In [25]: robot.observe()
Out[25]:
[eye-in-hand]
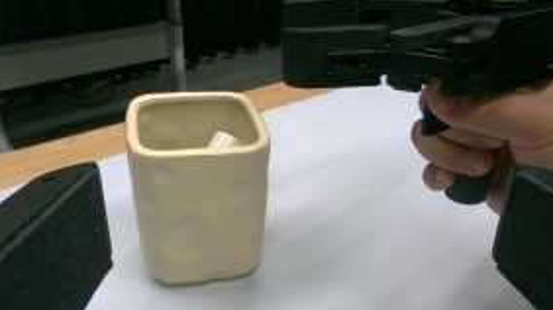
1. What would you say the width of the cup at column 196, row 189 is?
80 millimetres
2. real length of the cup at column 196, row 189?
128 millimetres
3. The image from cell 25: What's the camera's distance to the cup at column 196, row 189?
246 millimetres
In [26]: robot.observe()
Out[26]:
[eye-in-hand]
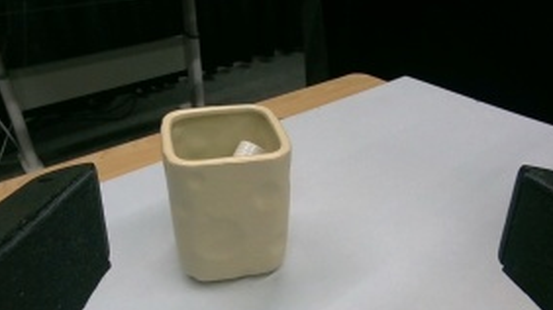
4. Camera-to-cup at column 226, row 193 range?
272 millimetres
